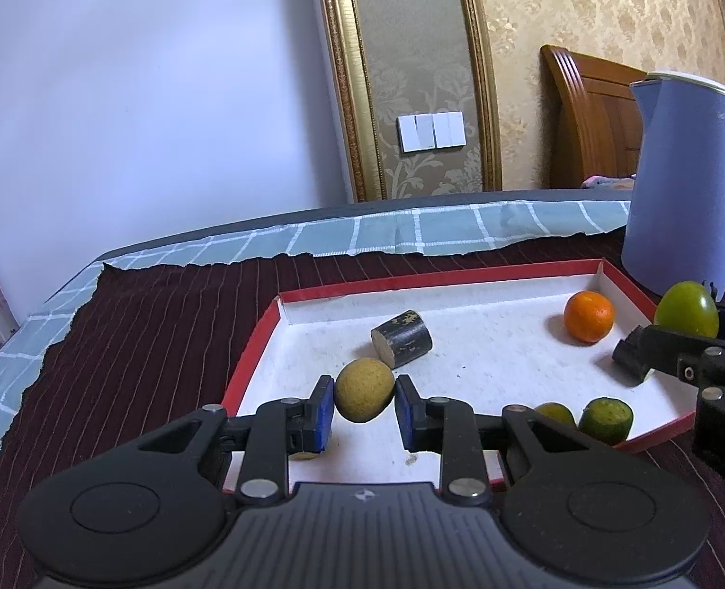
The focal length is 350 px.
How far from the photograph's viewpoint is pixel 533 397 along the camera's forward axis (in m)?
0.21

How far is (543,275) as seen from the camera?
29.4 centimetres

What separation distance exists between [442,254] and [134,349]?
1.219ft

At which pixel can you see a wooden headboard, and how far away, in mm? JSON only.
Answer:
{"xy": [590, 121], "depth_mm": 789}

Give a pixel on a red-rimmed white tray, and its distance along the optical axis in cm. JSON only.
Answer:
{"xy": [481, 274], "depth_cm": 29.7}

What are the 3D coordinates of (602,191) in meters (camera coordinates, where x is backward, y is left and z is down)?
(-0.533, -0.446, -0.193)

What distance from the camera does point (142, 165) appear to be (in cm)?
75.6

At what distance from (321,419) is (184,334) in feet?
0.95

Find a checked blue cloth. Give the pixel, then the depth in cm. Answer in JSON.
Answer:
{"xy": [415, 230], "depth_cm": 48.3}

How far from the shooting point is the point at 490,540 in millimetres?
44

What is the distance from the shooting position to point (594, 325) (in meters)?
0.23

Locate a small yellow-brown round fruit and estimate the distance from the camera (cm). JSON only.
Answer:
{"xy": [364, 395], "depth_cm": 13.4}

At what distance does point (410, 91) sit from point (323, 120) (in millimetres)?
227

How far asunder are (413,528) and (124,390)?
1.077ft

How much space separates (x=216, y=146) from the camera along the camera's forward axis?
78.7 centimetres

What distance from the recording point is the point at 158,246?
0.63 meters

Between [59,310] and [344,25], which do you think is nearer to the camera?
[59,310]

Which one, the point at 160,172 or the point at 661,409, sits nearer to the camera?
the point at 661,409

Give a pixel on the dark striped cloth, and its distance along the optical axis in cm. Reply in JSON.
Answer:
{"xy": [155, 325], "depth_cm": 36.4}

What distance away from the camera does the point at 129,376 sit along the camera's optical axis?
0.951 feet

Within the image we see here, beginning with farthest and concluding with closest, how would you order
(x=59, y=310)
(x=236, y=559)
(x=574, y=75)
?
(x=574, y=75) > (x=59, y=310) > (x=236, y=559)

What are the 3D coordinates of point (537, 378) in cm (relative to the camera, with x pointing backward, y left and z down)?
(-22.2, -12.2, 5.8)
